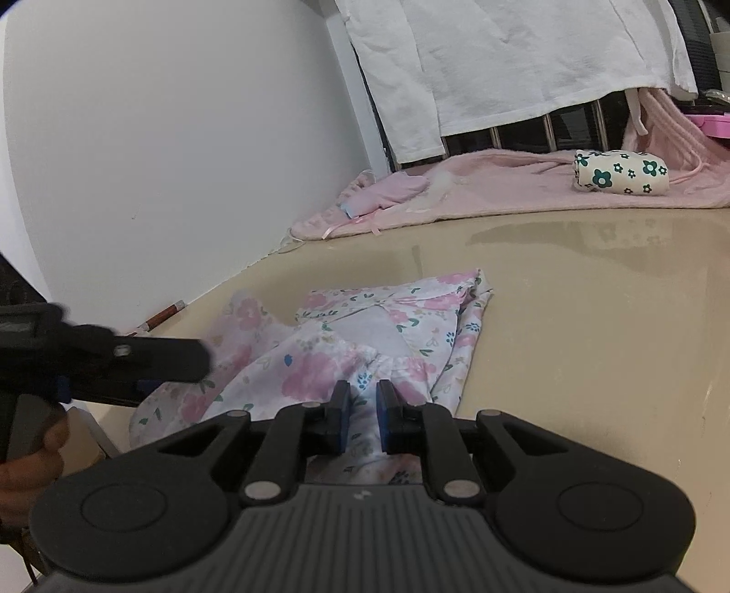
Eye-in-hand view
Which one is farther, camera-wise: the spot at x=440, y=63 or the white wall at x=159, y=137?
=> spot at x=440, y=63
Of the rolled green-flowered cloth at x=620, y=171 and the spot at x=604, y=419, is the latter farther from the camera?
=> no
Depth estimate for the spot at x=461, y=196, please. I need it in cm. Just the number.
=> 50.3
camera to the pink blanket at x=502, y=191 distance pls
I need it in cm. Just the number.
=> 50.6
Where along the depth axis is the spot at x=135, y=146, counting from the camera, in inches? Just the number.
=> 15.9
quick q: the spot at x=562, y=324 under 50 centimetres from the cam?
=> yes
